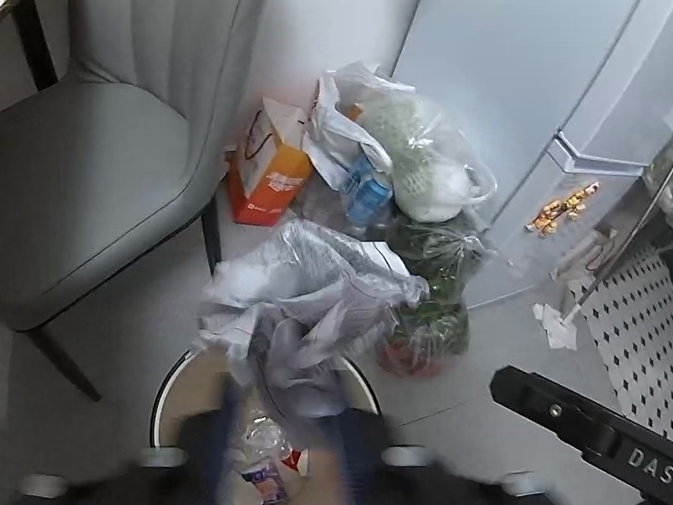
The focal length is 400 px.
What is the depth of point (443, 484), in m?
0.069
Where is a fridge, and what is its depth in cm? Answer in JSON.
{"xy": [572, 32], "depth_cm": 40.3}
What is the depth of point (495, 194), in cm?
68.5
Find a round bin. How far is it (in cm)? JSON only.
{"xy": [190, 390], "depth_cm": 42.4}
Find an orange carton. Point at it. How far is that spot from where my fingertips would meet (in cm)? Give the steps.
Where the fingertips would meet: at (280, 387), depth ~ 13.1 cm
Orange carton: at (269, 169), depth ~ 86.5 cm
Ahead = object depth - fingertip depth = 86.5 - 13.1 = 73.4 cm
Right of the fingertips ~ -2.7 cm
Down from the fingertips ~ -29.2 cm
Total distance = sqrt(ahead**2 + right**2 + down**2) = sqrt(73.4**2 + (-2.7)**2 + (-29.2)**2) = 79.0 cm
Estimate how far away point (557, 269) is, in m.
1.090
